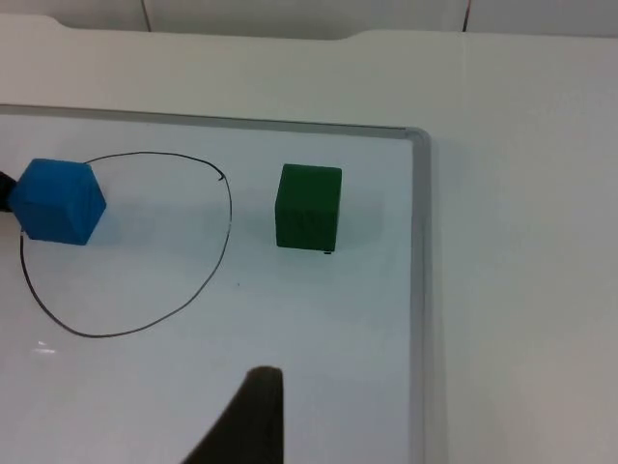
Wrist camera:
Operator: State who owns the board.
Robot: Can't tell from the photo.
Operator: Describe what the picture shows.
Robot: A blue block and a green block sit on a white board with a grey edge, with a thin dark loop drawn or lying on the board and dark gripper parts in view.
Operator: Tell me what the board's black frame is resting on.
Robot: The board's frame is grey, not black; it rests on a pale surface.
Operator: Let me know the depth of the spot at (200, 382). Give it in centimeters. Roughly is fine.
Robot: 41 cm
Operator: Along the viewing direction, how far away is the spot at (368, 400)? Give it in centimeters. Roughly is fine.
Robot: 40 cm
